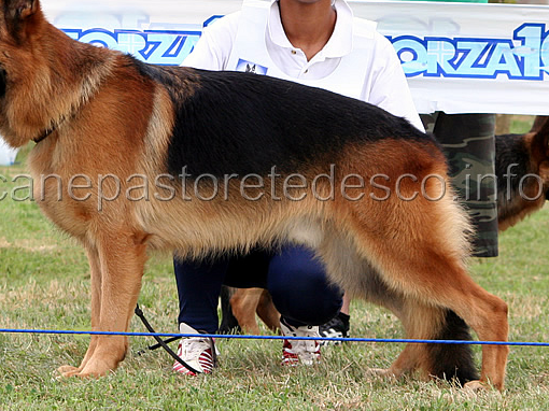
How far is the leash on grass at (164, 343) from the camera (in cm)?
714.8
